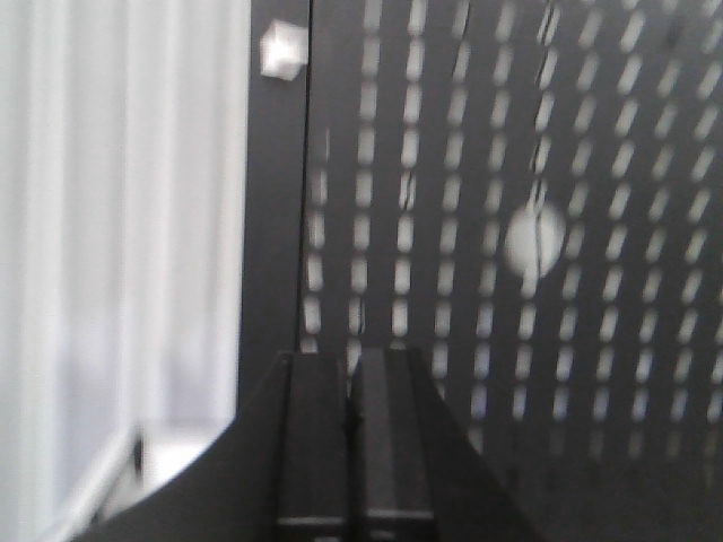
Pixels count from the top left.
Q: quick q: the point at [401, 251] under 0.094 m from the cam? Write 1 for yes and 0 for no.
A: 0
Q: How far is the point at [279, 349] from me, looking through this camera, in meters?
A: 0.211 m
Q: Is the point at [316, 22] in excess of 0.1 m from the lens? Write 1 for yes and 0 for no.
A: 1
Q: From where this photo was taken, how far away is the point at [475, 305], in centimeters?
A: 21.2 cm
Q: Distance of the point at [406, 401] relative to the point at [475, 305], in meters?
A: 0.128 m
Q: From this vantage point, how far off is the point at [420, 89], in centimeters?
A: 20.6 cm
